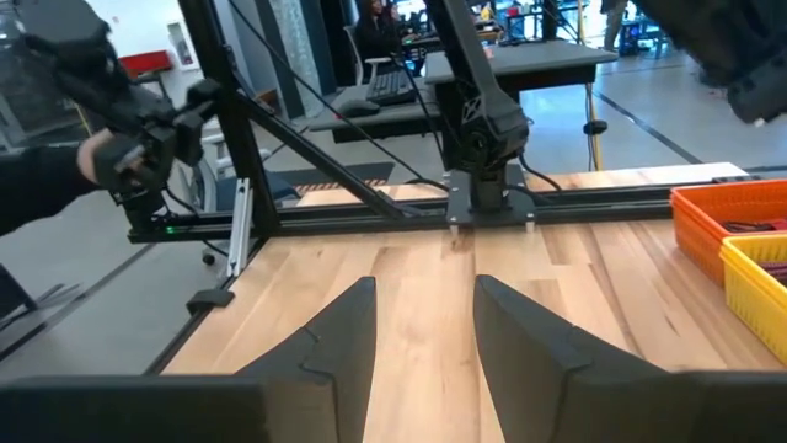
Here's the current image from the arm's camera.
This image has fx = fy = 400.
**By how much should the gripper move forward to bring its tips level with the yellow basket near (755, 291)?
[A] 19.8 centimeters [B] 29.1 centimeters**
[A]

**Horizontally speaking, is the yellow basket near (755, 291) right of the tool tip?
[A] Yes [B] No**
[A]

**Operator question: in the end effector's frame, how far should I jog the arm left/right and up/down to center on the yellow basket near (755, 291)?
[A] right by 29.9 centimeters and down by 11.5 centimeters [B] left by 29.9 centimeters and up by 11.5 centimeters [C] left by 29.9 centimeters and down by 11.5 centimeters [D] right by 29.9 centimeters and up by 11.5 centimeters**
[A]

